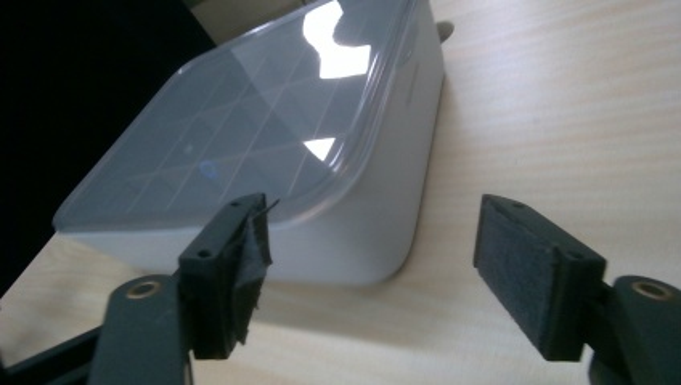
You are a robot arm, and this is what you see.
<question>Find the depth of the spot at (x=309, y=243).
(1) 2.1 centimeters
(2) 8.8 centimeters
(3) 4.3 centimeters
(4) 18.0 centimeters</question>
<answer>4</answer>
<question>please estimate depth for the spot at (x=432, y=109)
(1) 12.0 centimeters
(2) 5.6 centimeters
(3) 25.6 centimeters
(4) 54.6 centimeters</question>
<answer>3</answer>
<question>Is the spot at (x=551, y=228) at less than 10 centimeters from the camera?
(1) No
(2) Yes</question>
<answer>2</answer>
<question>Could you work out the distance between the spot at (x=461, y=260) and the spot at (x=542, y=170)?
(1) 7.1 centimeters
(2) 0.8 centimeters
(3) 1.7 centimeters
(4) 3.4 centimeters</question>
<answer>1</answer>
<question>the spot at (x=542, y=170) vs the spot at (x=87, y=235), which is further away
(1) the spot at (x=87, y=235)
(2) the spot at (x=542, y=170)</question>
<answer>1</answer>
<question>For the spot at (x=191, y=23) and the spot at (x=461, y=260), whose distance to the camera is larger?
(1) the spot at (x=191, y=23)
(2) the spot at (x=461, y=260)</question>
<answer>1</answer>
<question>How much is the distance from the spot at (x=87, y=235) to the spot at (x=432, y=109)?
(1) 121.2 centimeters
(2) 28.6 centimeters
(3) 58.9 centimeters</question>
<answer>2</answer>
